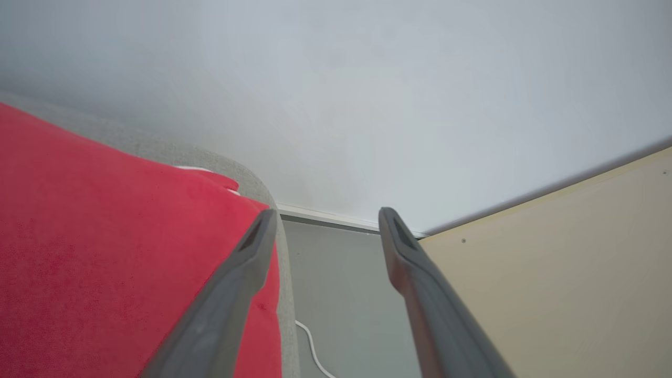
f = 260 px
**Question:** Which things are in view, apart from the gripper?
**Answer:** Red fabric, grey upholstered surface, wall, floor, cable, beige panel

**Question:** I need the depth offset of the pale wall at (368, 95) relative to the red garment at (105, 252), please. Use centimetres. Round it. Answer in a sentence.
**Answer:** The pale wall at (368, 95) is more remote from the camera than the red garment at (105, 252) by 21 centimeters.

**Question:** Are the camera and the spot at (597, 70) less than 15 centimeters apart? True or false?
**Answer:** False

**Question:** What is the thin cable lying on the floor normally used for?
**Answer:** Carrying power or data

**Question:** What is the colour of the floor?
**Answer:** Grey

